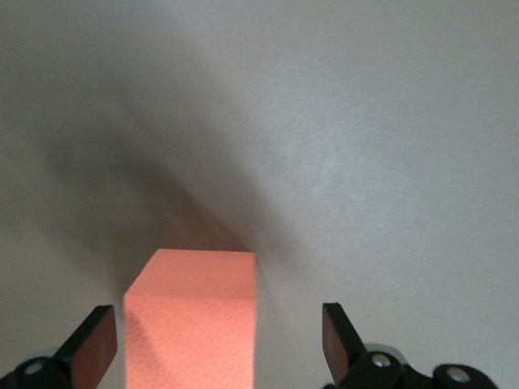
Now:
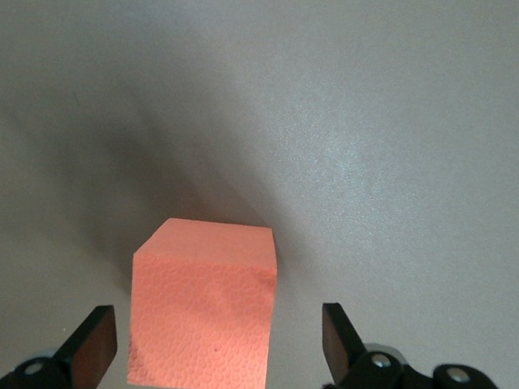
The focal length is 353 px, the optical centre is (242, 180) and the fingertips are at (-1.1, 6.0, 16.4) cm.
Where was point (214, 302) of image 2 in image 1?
[200, 334]
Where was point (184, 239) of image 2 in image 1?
[172, 273]
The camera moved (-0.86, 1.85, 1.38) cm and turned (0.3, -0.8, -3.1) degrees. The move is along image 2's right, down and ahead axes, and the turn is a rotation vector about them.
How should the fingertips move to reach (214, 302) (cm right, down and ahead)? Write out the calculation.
Match in image 1: (200, 334)
Lens distortion: small
Without the rotation = (200, 334) rotated by (-0.3, 0.8, 3.1) degrees = (197, 334)
Parallax in y = 334 - 302 = 32 px
Pixels from centre = 334 - 180 = 154 px
Depth = (focal length * move down - pixels from centre * move ahead) / parallax = (353 * 1.85 - 154 * 1.38) / 32 = (653.05 - 212.52) / 32 = 440.53 / 32 = 13.8 cm
Right of the camera = (x - centre x) * depth / focal length = (214 - 242) * 13.8 / 353 = -1.1 cm
Down from the camera = (y - centre y) * depth / focal length = (302 - 180) * 13.8 / 353 = 4.8 cm
From the fingertips = (right, down, depth) - fingertips = (-1.1, 4.8, 13.8) - (-1.1, 6.0, 16.4) = (0.0, -1.2, -2.6) cm
Between the fingers? maybe
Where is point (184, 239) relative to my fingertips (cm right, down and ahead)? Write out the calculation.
Match in image 1: (172, 273)
Lens distortion: small
Without the rotation = (172, 273) rotated by (-0.3, 0.8, 3.1) degrees = (172, 271)
Parallax in y = 271 - 239 = 32 px
Pixels from centre = 271 - 180 = 91 px
Depth = (focal length * move down - pixels from centre * move ahead) / parallax = (353 * 1.85 - 91 * 1.38) / 32 = (653.05 - 125.58) / 32 = 527.47 / 32 = 16.5 cm
Right of the camera = (x - centre x) * depth / focal length = (184 - 242) * 16.5 / 353 = -2.7 cm
Down from the camera = (y - centre y) * depth / focal length = (239 - 180) * 16.5 / 353 = 2.8 cm
From the fingertips = (right, down, depth) - fingertips = (-2.7, 2.8, 16.5) - (-1.1, 6.0, 16.4) = (-1.6, -3.2, 0.1) cm
Between the fingers? no
